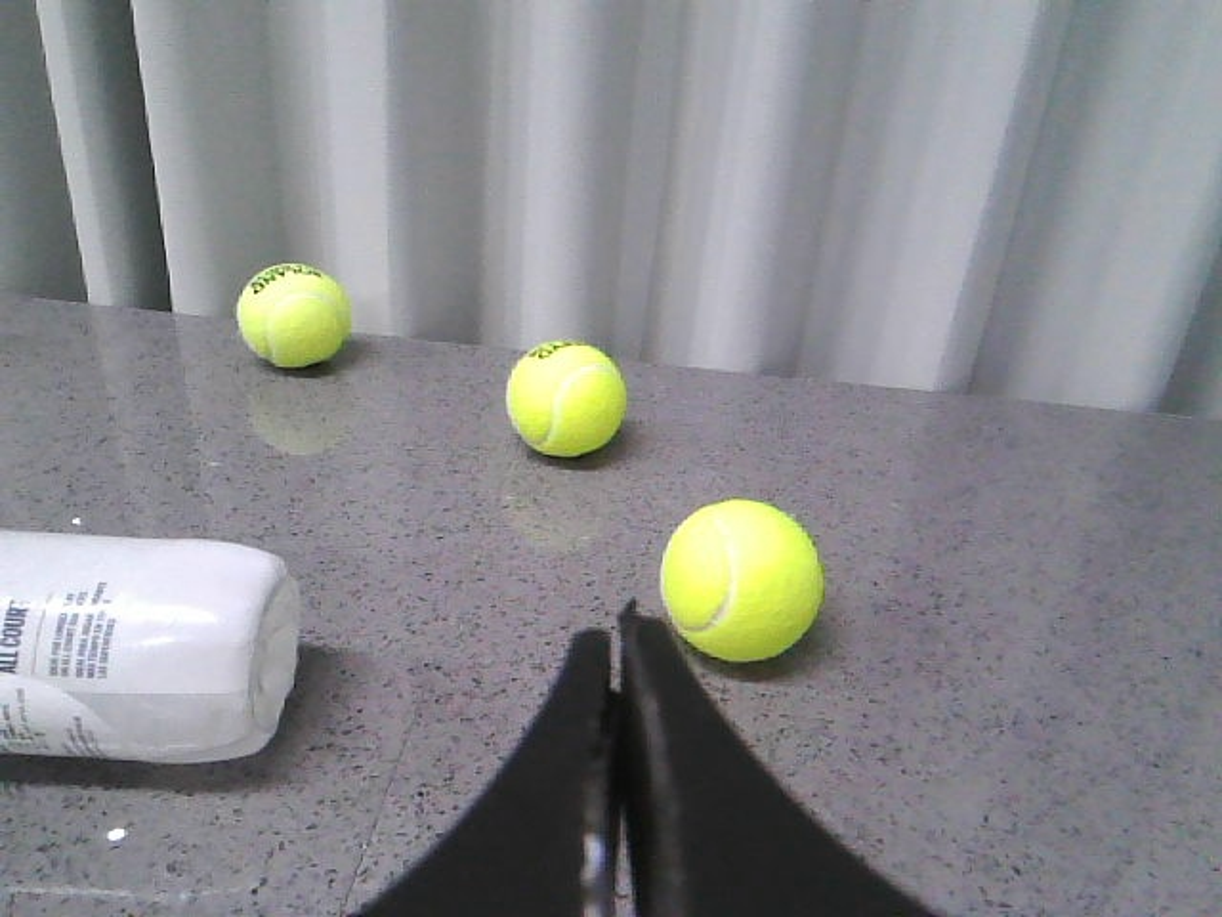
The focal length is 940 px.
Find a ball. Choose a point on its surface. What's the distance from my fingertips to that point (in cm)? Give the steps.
Where the fingertips would meet: at (629, 694), depth ~ 11.7 cm
Ball: at (739, 564), depth ~ 37.0 cm
Ahead = object depth - fingertip depth = 37.0 - 11.7 = 25.3 cm
Right of the fingertips ~ 5.0 cm
Down from the fingertips ~ 1.8 cm
Total distance = sqrt(ahead**2 + right**2 + down**2) = sqrt(25.3**2 + 5.0**2 + 1.8**2) = 25.9 cm
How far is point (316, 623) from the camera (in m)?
0.401
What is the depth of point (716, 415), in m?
0.617
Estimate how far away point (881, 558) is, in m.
0.482
